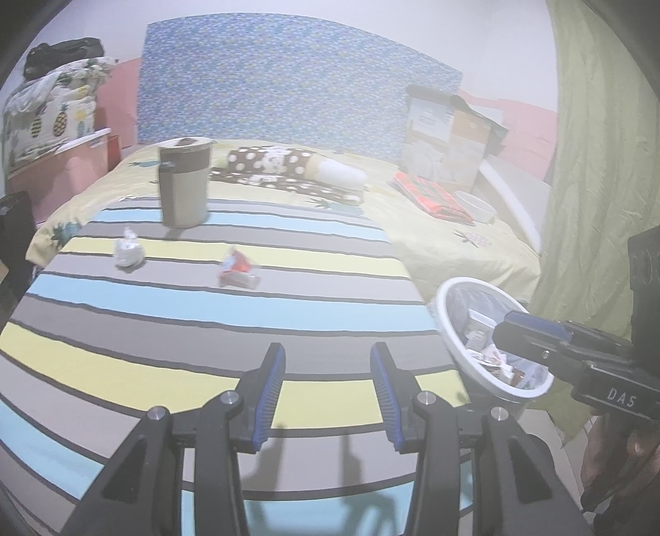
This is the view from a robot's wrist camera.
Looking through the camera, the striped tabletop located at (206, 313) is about 24 cm away.
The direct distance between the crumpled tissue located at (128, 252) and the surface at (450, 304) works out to 49 cm.
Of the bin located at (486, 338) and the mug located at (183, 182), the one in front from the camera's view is the mug.
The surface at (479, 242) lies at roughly 80 cm from the camera.
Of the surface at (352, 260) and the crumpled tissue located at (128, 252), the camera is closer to the crumpled tissue located at (128, 252).
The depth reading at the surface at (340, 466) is 15 cm.
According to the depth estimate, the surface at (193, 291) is 26 cm from the camera.
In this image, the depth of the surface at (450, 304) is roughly 40 cm.
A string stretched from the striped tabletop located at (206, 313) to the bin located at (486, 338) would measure 43 cm.
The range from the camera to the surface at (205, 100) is 100 cm.
